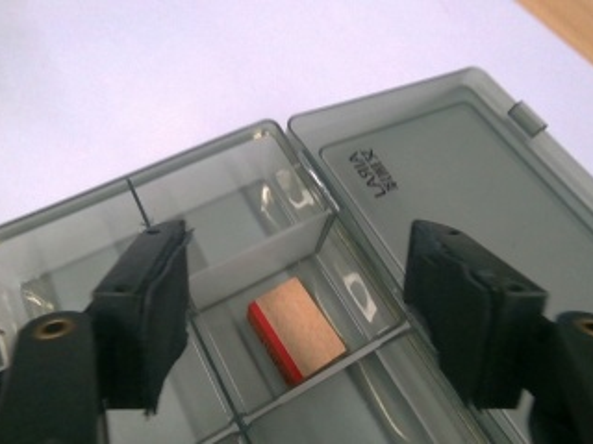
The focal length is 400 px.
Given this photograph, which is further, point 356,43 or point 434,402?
point 356,43

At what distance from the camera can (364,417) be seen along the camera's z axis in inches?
6.33

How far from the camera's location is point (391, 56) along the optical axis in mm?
256

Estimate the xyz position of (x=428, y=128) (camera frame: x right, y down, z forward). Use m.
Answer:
(0.070, -0.050, 0.219)

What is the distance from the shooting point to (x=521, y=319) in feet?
0.23

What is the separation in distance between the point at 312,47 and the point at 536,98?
0.14 metres

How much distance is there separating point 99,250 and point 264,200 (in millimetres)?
80

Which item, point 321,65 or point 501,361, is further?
point 321,65

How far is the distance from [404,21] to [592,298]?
19.5 cm

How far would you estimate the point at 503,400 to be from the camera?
75 millimetres

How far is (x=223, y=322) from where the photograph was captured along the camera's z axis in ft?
0.55

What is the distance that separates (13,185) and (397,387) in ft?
0.65

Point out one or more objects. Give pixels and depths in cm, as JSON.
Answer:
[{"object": "block", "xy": [297, 332], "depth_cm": 15.5}]

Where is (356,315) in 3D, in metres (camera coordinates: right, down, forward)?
(0.026, 0.040, 0.177)

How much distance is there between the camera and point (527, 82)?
0.26 meters

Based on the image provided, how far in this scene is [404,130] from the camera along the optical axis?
214 millimetres

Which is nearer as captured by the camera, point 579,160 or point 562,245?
point 562,245

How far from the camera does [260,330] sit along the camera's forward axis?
15.9 cm
